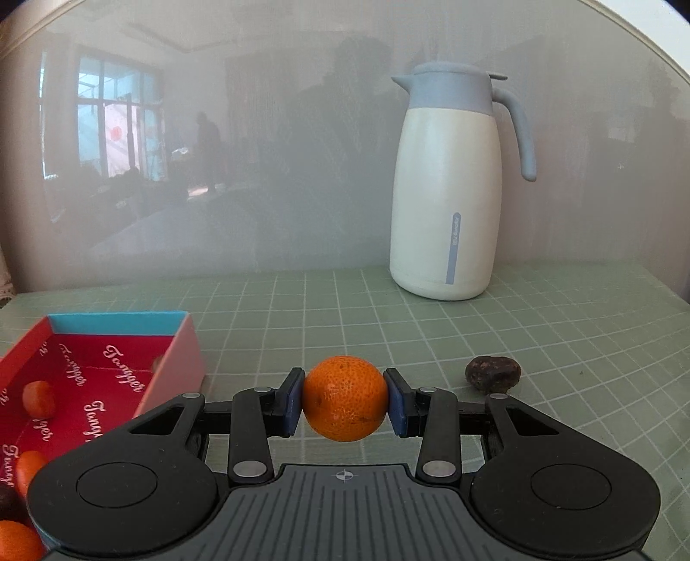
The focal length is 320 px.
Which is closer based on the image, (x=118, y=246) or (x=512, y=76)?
(x=512, y=76)

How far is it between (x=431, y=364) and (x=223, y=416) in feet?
0.669

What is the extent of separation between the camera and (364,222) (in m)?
0.441

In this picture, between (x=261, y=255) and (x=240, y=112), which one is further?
(x=261, y=255)

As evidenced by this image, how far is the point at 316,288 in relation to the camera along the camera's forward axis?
0.387 m

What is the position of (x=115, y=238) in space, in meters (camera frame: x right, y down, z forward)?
(-0.367, -0.095, 0.414)

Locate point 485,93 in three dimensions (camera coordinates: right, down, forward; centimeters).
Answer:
(15.1, -21.9, 26.9)

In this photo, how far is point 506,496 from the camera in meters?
0.048

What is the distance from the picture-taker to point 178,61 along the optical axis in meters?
0.314

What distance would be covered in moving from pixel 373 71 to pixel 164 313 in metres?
0.381

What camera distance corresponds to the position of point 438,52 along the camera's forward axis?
0.335 metres

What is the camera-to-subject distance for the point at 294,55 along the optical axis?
0.332m

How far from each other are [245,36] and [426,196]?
33.0 cm

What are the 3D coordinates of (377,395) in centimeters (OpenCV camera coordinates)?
(1.2, 3.6, 11.6)

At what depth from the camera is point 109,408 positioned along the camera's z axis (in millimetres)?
193

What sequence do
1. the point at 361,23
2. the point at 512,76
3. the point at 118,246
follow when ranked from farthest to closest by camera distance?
the point at 118,246 > the point at 512,76 > the point at 361,23

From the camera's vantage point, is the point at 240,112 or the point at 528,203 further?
the point at 528,203

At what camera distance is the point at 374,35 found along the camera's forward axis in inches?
12.73

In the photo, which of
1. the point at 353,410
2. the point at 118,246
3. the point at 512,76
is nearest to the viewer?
the point at 353,410

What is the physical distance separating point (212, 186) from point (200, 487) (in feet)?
1.407

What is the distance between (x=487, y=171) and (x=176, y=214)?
414 millimetres

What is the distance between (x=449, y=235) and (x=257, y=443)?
296mm

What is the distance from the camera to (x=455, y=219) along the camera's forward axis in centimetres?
30.8
